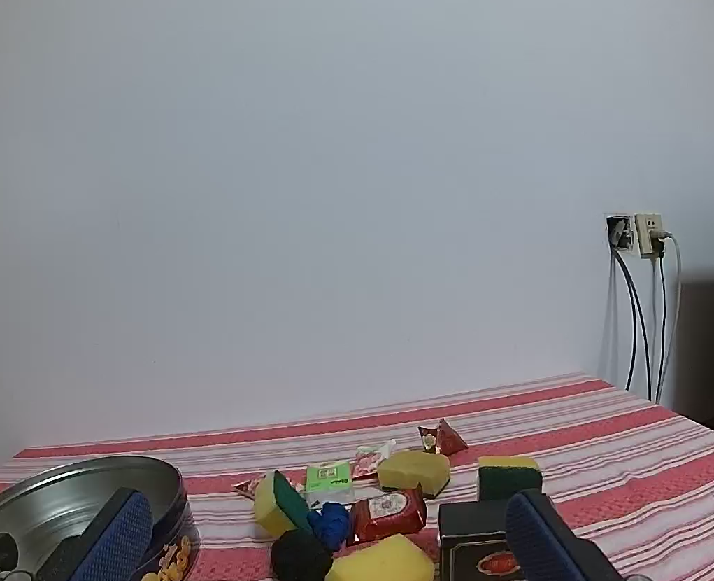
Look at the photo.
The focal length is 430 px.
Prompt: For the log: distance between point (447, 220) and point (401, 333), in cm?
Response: approx 21.9 centimeters

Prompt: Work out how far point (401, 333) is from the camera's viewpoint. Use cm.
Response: The camera is 76.9 centimeters from point (401, 333).

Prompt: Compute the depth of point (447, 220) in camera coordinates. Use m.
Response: Roughly 0.768 meters.

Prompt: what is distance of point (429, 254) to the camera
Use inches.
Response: Approximately 30.2 inches.

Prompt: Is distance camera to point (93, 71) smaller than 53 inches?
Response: Yes.

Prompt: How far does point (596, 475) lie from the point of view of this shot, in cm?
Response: Close to 41.4 centimeters.

